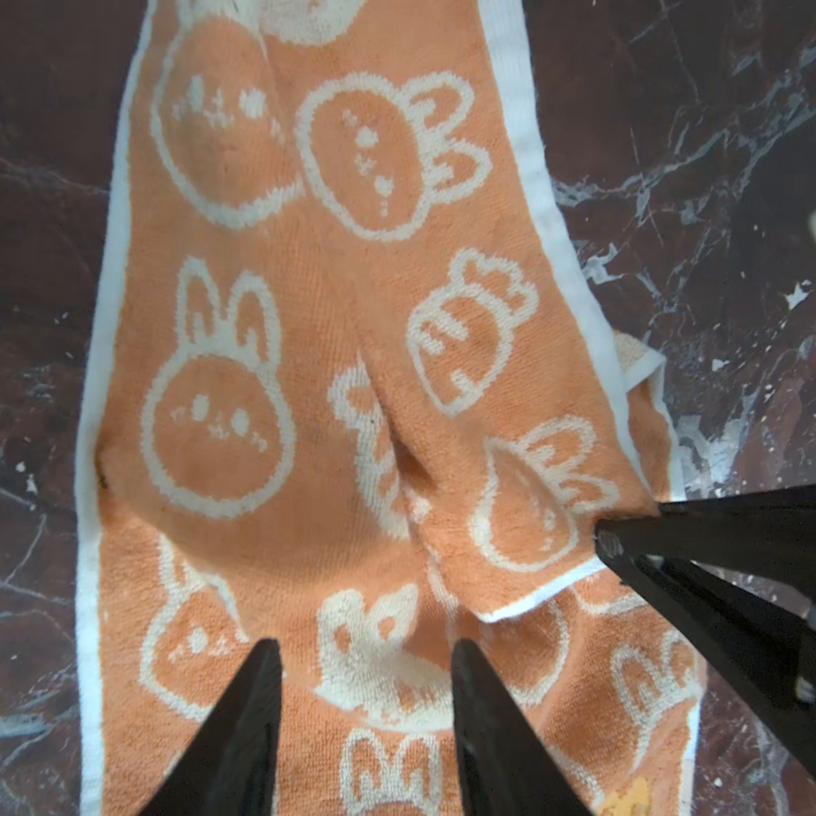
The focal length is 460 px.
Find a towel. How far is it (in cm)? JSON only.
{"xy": [371, 417], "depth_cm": 13.8}
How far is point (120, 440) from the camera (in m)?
0.13
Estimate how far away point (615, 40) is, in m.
0.17
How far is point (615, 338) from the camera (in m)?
0.18
